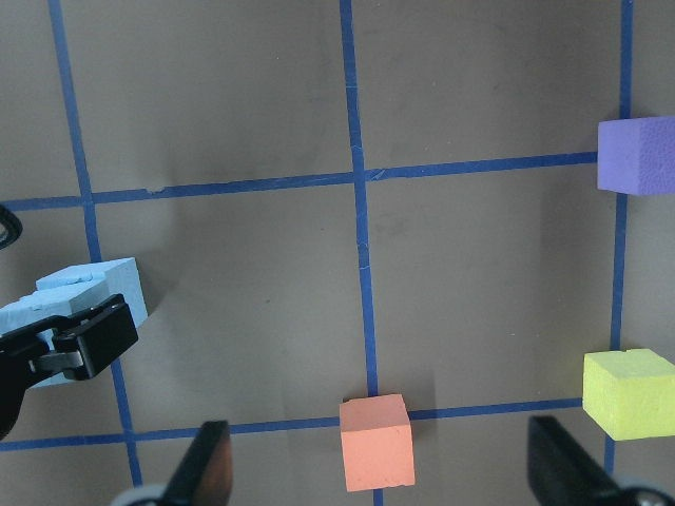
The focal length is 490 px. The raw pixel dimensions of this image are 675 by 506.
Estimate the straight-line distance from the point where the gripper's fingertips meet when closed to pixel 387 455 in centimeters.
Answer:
29.1

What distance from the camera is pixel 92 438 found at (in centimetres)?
48.7

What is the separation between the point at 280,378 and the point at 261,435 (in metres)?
0.064

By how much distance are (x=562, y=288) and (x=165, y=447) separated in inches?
16.41

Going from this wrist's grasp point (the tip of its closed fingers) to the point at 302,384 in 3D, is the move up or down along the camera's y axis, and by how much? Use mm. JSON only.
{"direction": "down", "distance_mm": 70}

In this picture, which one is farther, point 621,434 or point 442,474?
point 442,474

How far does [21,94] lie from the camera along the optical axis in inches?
16.54

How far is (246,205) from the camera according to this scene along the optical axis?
1.446 ft

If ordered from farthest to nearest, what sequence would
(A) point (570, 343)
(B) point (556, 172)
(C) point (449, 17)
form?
(A) point (570, 343) > (B) point (556, 172) > (C) point (449, 17)

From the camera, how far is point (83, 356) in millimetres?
295

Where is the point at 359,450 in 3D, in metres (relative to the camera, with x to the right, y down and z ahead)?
(0.017, 0.171, 0.423)

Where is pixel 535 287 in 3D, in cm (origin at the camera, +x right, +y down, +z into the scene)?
(18.3, 3.2, 45.9)

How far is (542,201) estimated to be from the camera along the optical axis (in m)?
0.442

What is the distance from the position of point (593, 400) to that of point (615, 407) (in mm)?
39

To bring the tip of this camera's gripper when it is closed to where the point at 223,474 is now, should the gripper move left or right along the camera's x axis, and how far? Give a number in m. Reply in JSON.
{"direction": "left", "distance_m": 0.045}

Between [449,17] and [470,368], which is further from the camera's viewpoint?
[470,368]

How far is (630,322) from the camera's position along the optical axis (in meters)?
0.466

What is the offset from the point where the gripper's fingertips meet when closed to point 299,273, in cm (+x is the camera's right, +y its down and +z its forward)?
(-4.9, -3.9, 29.4)

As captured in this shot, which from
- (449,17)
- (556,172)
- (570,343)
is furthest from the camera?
(570,343)

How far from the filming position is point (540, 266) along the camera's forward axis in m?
0.455

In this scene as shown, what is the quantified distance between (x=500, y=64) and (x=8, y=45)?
418mm

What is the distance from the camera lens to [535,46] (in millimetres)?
415

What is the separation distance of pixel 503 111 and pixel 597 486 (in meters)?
0.372

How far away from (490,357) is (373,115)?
9.99 inches

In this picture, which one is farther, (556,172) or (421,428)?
(421,428)

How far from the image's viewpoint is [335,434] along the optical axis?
0.488 metres

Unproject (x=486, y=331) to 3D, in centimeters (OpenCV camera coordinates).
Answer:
(14.0, 7.5, 46.7)
